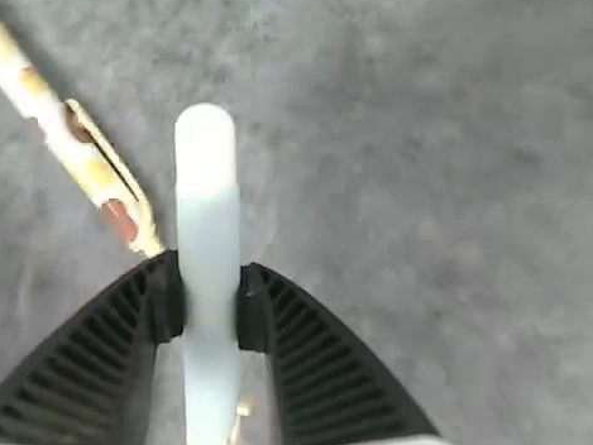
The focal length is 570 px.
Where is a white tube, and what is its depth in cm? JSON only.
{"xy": [207, 195], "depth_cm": 11.1}
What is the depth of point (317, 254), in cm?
19.3
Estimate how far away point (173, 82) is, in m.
0.177
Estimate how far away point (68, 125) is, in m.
0.173
